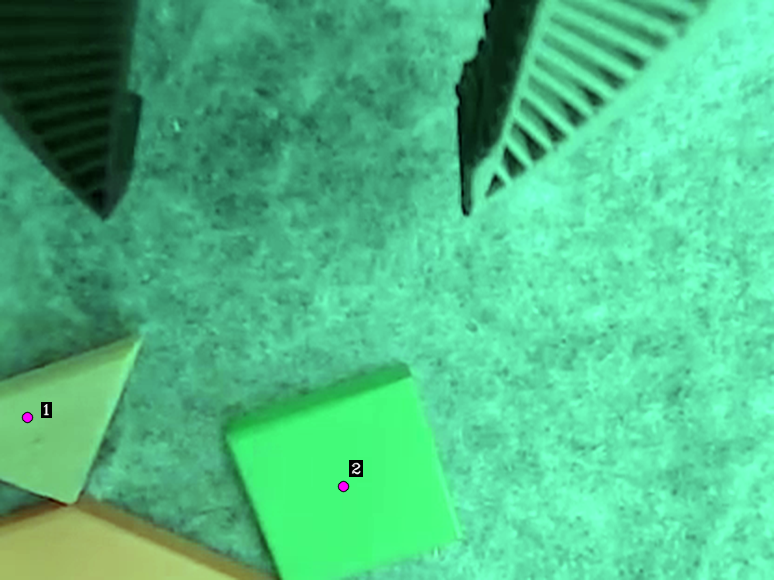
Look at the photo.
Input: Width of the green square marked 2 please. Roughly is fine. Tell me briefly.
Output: Around 3 centimetres across.
